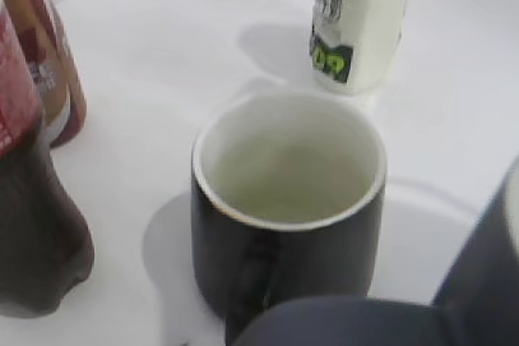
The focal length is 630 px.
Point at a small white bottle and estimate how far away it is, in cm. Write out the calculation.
Location: (357, 12)
Opposite edges: (313, 17), (402, 23)
Span in pixels = √((402 − 313)² + (23 − 17)²) = 89 px
True span ≈ 5.3 cm
Depth = focal length × true span / span in pixels = 630 × 5.3 / 89 = 37.5 cm
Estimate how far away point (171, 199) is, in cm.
36.2
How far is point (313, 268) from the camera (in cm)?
25.7
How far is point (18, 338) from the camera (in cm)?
31.2
